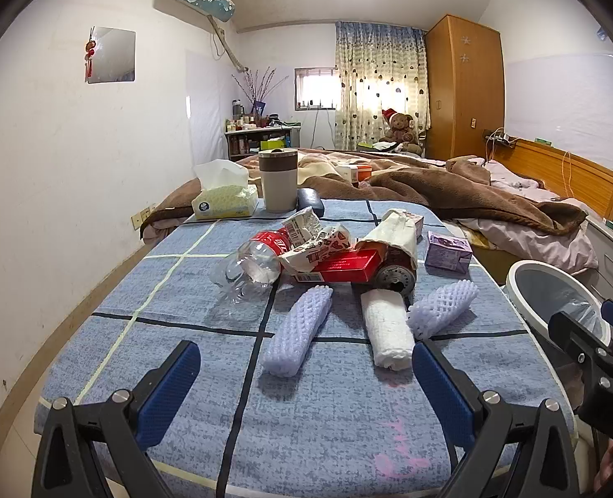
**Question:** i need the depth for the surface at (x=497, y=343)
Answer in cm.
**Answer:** The camera is 20.4cm from the surface at (x=497, y=343).

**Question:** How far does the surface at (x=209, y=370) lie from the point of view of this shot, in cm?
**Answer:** I'd estimate 19.7cm.

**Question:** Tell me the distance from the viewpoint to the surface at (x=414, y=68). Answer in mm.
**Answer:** Around 2065mm.

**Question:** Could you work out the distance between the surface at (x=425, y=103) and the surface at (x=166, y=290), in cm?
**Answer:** Best guess: 291.9cm.

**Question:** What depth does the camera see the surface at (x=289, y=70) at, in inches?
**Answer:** I'd estimate 93.1in.

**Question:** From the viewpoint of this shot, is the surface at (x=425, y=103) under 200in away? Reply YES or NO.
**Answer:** YES

